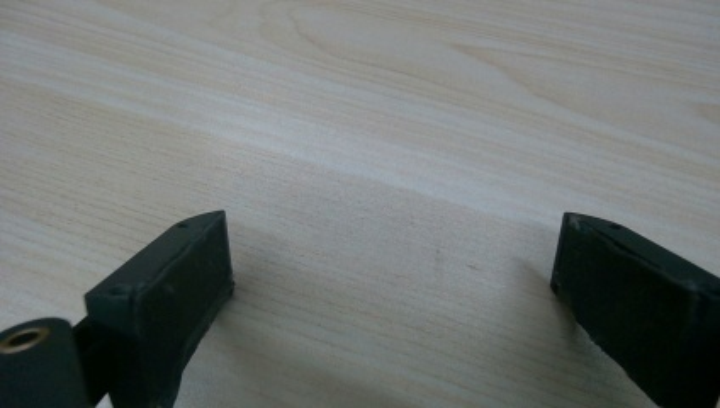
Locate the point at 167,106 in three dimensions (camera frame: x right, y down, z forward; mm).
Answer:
(-68, -35, 131)

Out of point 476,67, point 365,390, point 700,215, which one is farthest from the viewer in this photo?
point 476,67

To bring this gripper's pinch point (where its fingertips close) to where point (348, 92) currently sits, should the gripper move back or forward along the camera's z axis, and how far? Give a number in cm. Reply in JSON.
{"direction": "forward", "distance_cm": 2.1}

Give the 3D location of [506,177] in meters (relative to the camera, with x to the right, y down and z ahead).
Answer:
(0.047, -0.008, 0.117)

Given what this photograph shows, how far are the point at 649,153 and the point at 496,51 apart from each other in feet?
0.211

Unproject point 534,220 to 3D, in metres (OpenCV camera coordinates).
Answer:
(0.052, 0.005, 0.110)

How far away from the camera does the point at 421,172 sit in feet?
0.386

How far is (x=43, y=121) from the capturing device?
0.128m

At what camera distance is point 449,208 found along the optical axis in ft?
0.367

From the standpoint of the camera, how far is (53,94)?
13.4cm

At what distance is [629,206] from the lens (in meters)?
0.112

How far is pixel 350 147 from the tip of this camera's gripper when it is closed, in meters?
0.030

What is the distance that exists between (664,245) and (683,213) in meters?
0.013

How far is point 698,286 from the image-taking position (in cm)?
5.5

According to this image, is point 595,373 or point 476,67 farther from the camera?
point 476,67

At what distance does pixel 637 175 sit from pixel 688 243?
0.024m

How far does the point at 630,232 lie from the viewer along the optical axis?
0.075m

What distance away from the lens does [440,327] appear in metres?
0.096

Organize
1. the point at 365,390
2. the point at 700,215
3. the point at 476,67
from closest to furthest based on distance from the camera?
the point at 365,390 → the point at 700,215 → the point at 476,67

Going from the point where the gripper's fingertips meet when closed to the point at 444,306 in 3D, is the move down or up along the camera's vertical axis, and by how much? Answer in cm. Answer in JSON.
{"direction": "down", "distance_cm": 2.1}

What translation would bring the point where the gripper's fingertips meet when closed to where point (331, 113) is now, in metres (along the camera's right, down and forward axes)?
(-0.018, -0.038, 0.017)

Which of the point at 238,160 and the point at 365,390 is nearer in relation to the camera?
the point at 365,390

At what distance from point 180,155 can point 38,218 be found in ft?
0.145

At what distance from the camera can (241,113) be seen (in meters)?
0.130

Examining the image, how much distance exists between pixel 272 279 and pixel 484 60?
0.112m

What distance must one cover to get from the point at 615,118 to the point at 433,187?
0.072 meters

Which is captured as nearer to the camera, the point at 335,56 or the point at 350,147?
the point at 350,147
